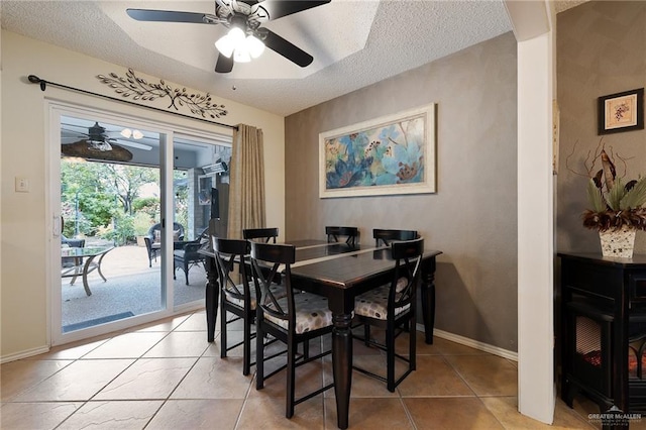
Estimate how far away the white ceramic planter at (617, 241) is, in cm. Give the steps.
Edge pixels: (599, 242), (634, 242)
Actual span: about 18.9 cm
Span in the image = 634 - 599 = 35 px
Focal length: about 260 px
Depth = focal length * actual span / span in the image = 260 * 18.9 / 35 = 140.4 cm
